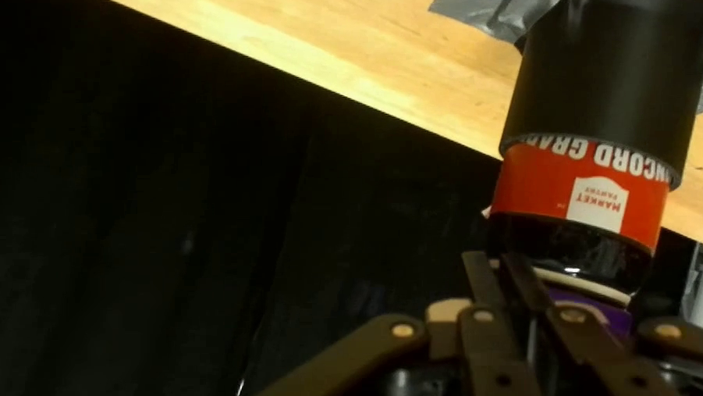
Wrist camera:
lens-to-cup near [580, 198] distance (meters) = 0.21
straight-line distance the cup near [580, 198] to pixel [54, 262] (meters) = 0.66
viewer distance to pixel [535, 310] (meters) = 0.13
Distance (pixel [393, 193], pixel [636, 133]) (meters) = 0.63
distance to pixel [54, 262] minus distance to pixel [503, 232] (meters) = 0.47
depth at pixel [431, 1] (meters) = 0.29
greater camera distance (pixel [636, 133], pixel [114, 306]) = pixel [114, 306]
